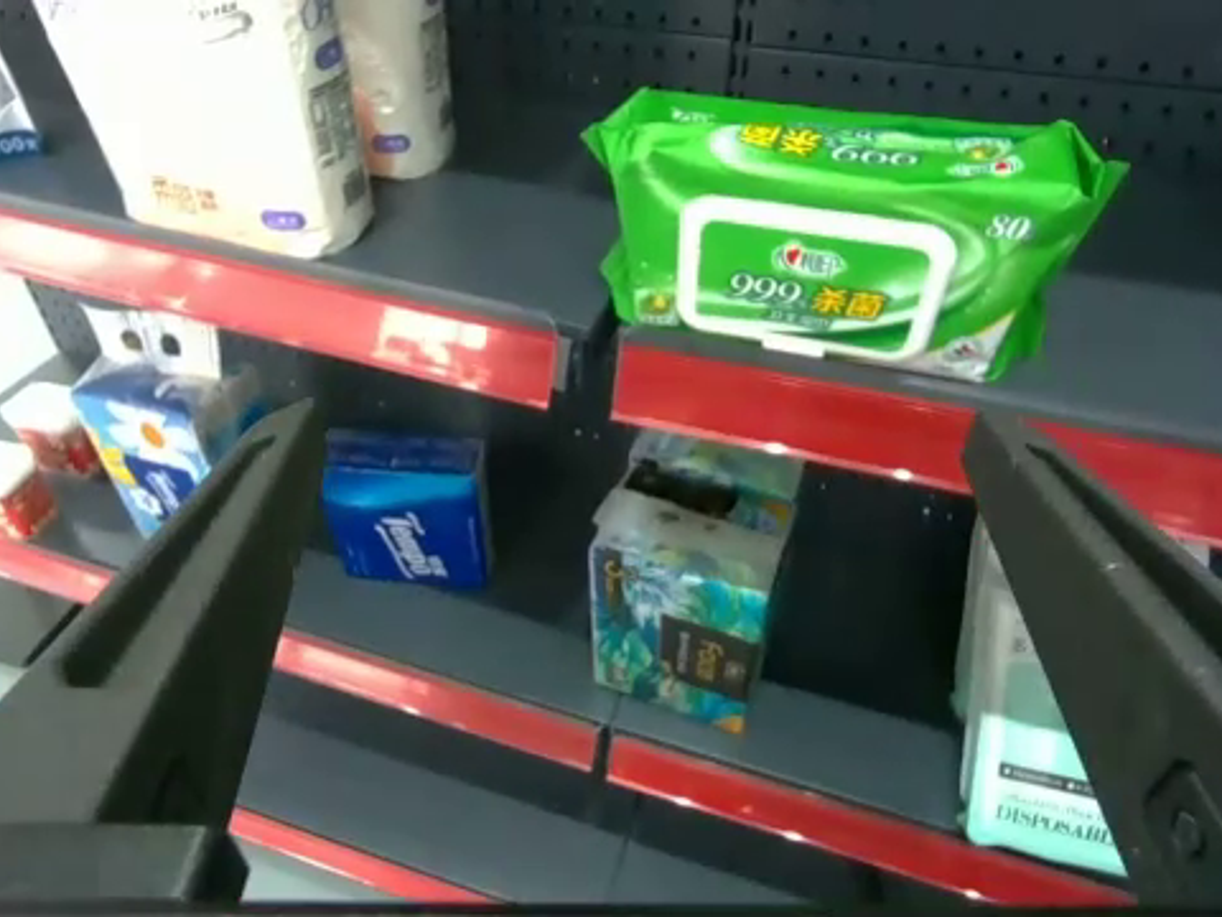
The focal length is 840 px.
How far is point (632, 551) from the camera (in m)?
0.589
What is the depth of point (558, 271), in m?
0.456
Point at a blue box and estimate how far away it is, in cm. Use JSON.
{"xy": [400, 505], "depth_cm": 73.1}
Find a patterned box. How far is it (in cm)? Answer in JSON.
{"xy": [693, 599], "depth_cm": 59.1}
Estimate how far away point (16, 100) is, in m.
0.547
